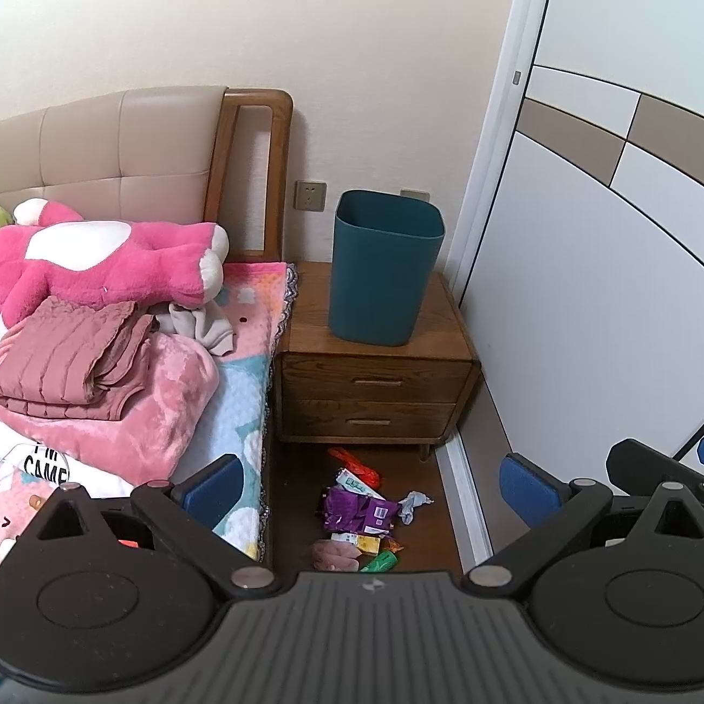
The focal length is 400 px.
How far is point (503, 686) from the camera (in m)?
0.03
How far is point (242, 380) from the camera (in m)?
0.75
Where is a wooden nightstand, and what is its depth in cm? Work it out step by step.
Position in the image: (338, 389)
Edge pixels: (280, 350), (479, 364)
Apparent size = √((479 − 280)² + (364 − 350)²) = 199 px
Physical size ≈ 46.9 cm
Depth = focal length × physical size / apparent size = 400 × 46.9 / 199 = 94.3 cm
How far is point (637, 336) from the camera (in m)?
0.51
